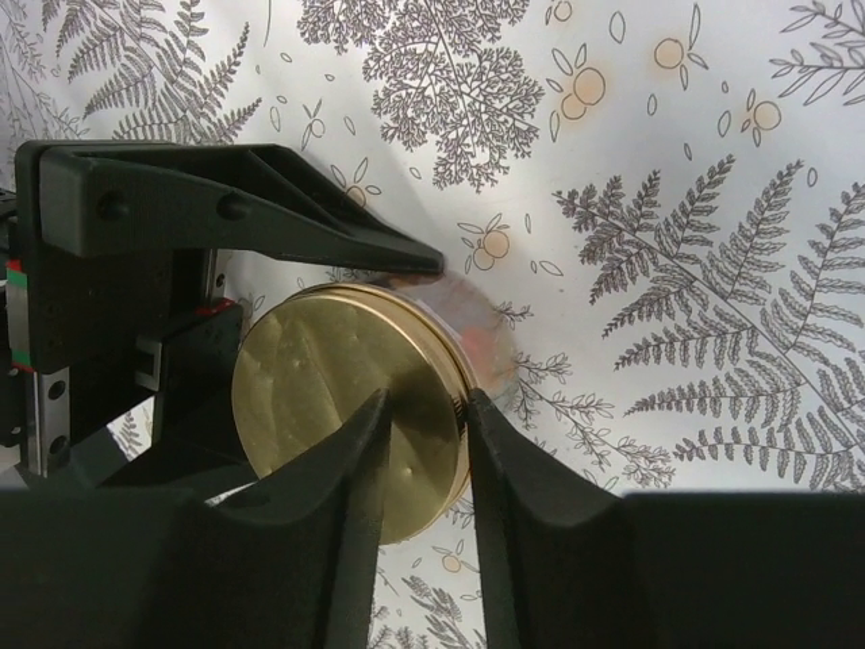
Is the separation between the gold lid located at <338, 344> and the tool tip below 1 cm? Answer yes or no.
No
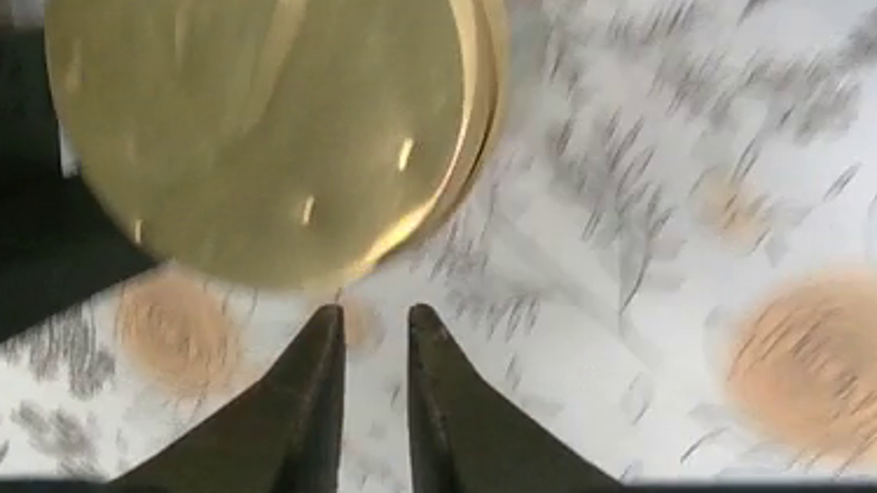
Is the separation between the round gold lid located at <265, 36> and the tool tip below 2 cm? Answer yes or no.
No
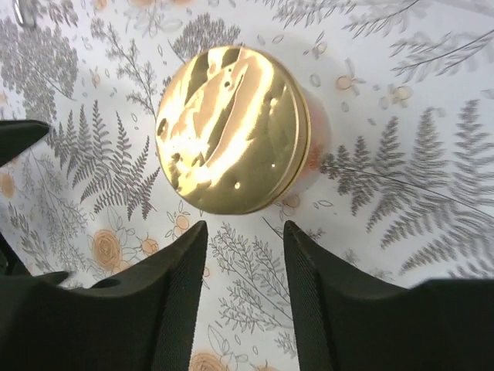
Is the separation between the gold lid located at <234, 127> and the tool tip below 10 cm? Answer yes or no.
Yes
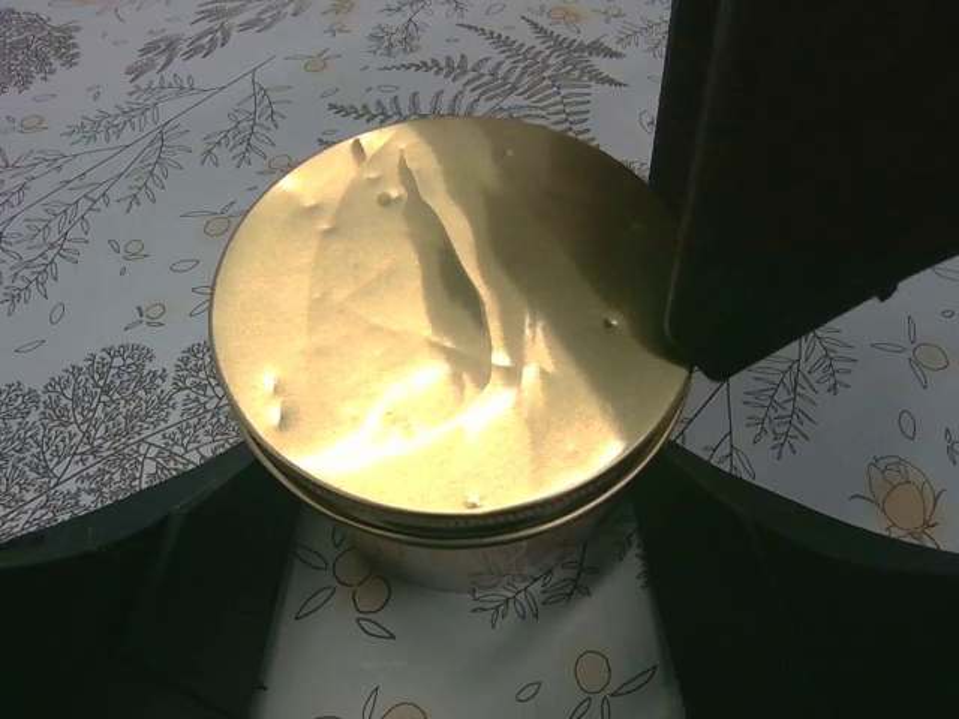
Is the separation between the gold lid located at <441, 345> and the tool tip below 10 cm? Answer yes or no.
Yes
